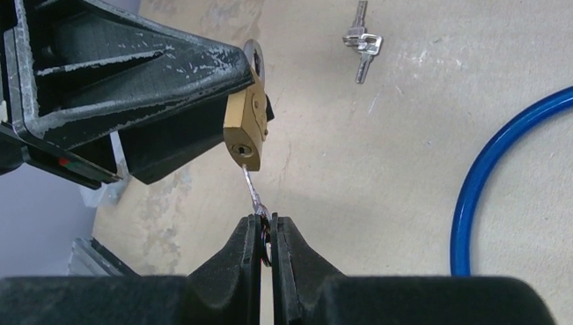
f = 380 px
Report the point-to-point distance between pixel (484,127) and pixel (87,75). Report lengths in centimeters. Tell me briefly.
Looks like 23.9 cm.
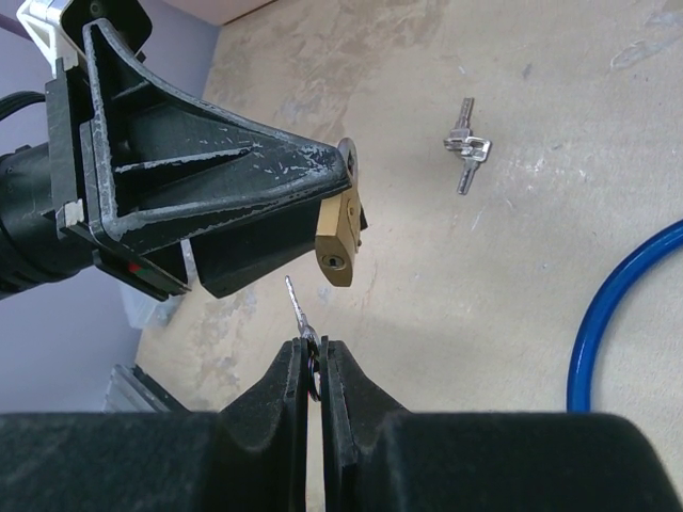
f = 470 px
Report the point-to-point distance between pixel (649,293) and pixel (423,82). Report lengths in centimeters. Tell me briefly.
Looks like 23.2 cm.
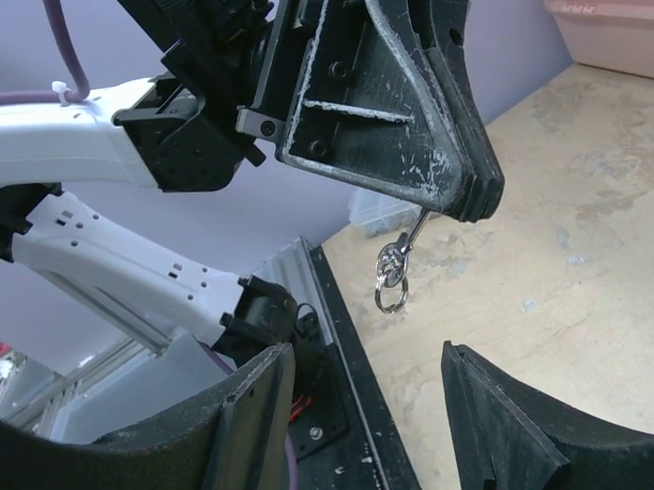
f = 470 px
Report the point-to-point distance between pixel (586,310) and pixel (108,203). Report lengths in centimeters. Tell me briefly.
Looks like 65.7 cm.
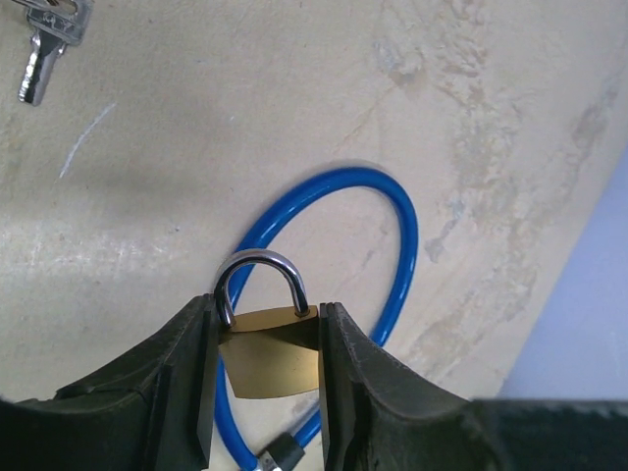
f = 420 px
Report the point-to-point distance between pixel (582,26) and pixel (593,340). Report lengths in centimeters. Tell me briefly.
Looks like 44.1 cm.
